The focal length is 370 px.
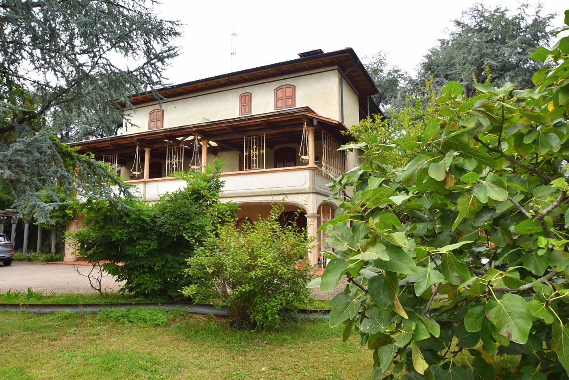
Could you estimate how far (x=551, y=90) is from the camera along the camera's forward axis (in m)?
2.06

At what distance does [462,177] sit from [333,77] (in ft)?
50.4

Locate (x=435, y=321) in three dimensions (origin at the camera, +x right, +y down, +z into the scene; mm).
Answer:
(789, 687, 1938)

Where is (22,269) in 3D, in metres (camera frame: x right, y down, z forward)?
(-11.95, 3.63, 16.95)

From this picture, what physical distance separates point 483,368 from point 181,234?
21.1 ft

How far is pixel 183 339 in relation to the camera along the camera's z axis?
5.54m

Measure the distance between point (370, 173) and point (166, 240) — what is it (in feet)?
20.1

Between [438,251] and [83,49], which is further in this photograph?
[83,49]

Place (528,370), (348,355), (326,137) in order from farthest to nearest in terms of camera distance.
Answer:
(326,137), (348,355), (528,370)

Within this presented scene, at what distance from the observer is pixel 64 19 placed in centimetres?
614

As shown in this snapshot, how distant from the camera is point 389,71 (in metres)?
28.2

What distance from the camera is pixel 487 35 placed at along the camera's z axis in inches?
803

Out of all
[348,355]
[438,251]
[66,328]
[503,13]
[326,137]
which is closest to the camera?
[438,251]

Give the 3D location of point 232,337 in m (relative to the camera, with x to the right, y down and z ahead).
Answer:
(-0.78, 2.23, 5.61)

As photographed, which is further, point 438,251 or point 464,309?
point 464,309

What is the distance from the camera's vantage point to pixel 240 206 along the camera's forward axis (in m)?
15.2

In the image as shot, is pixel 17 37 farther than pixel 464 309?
Yes

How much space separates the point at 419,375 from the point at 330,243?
0.91 metres

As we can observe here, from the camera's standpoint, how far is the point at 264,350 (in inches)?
198

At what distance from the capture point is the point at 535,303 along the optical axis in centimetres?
154

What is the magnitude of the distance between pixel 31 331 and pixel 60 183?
2.47m

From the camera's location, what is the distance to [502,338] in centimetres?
153

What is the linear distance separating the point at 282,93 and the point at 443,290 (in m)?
16.3
